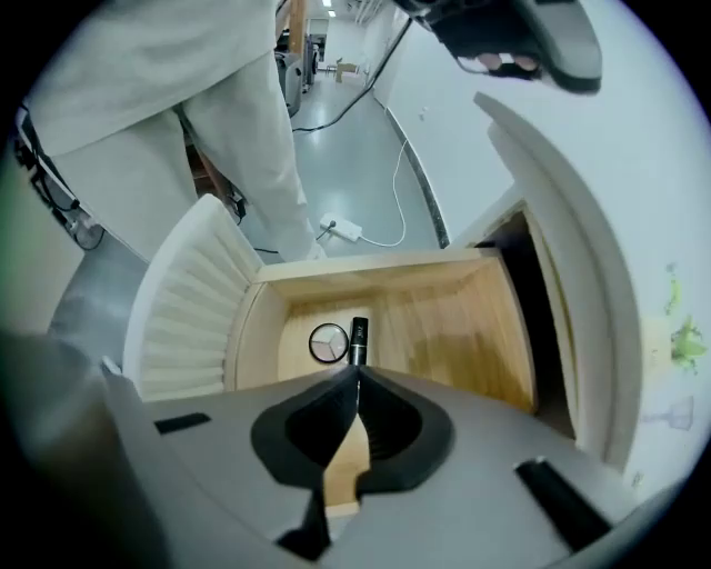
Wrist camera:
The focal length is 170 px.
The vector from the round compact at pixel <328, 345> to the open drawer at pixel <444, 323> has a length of 177 millimetres.
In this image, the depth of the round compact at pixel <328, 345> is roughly 211 millimetres.
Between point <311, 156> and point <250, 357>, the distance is 1495 millimetres.
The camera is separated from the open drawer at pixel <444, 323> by 243 millimetres.
